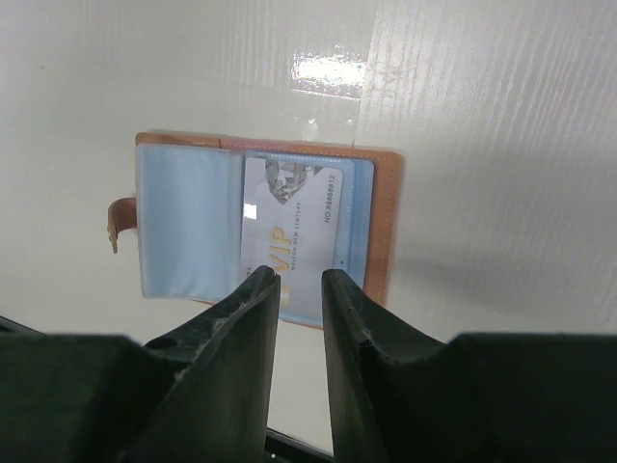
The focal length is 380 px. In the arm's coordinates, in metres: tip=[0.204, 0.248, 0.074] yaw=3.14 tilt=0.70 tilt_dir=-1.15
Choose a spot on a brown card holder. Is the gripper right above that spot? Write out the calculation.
Brown card holder: at (387, 161)
Spot straight below the gripper: (337, 239)
Offset right in the image ≈ 0.023 m
Offset up in the image ≈ 0.041 m
Image right, in the arm's axes = (cos(yaw), sin(yaw)) = (cos(3.14), sin(3.14)) = (-1.000, 0.002)
Image up, in the arm's axes = (-sin(yaw), cos(yaw)) = (-0.002, -1.000)
Move = offset right * image right + offset up * image up = 0.023 * (-1.000, 0.002) + 0.041 * (-0.002, -1.000) = (-0.023, -0.041) m
Goal = tip + move = (0.204, 0.248) + (-0.023, -0.041) = (0.181, 0.207) m
Distance to move = sqrt((-0.023)^2 + (-0.041)^2) = 0.047 m
Lined up (within 0.02 m)? 0.047 >= 0.02, so no
